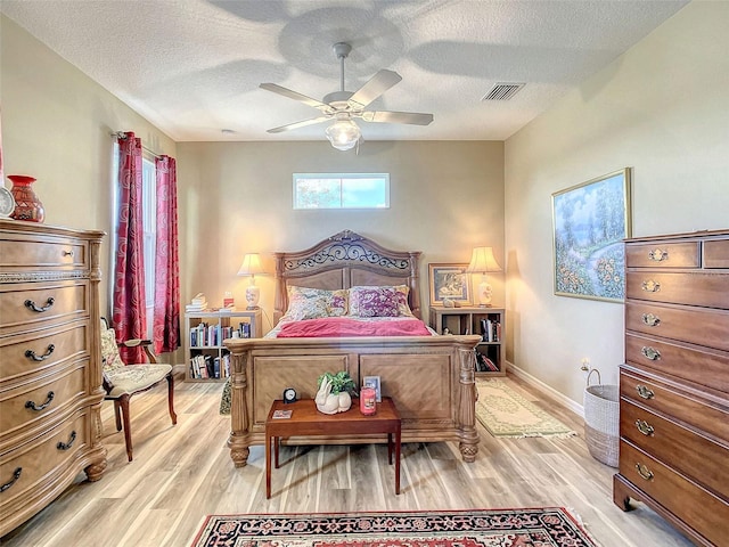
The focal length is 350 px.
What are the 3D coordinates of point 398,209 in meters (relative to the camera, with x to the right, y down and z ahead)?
(0.44, -0.84, 4.61)

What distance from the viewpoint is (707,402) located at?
150 centimetres

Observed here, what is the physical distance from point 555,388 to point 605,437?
4.06 feet

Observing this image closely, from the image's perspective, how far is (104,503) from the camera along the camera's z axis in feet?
6.61

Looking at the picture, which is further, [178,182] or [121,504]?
[178,182]

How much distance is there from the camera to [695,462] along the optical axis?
5.06 ft

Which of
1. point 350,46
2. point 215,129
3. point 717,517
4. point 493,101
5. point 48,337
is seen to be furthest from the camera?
point 215,129

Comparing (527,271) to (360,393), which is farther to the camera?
(527,271)

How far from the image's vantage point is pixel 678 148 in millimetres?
2240

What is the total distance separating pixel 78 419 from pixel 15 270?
0.96 meters

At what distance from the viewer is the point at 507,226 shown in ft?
15.2

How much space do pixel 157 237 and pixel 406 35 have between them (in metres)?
3.26

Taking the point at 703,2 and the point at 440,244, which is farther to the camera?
the point at 440,244

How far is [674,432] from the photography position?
5.35ft

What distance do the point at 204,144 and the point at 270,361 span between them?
3.41 meters

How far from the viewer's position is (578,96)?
3158 millimetres

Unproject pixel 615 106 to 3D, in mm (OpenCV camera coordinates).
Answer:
(1952, -1297, 2740)

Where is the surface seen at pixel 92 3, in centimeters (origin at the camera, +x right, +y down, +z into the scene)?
(-162, -161, 211)

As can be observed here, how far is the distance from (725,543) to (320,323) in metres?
2.74

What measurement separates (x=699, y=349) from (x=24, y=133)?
4.04 m

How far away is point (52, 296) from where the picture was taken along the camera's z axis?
192 centimetres

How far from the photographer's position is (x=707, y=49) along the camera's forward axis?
6.73 feet

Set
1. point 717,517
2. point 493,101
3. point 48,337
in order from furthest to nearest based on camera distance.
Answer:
1. point 493,101
2. point 48,337
3. point 717,517
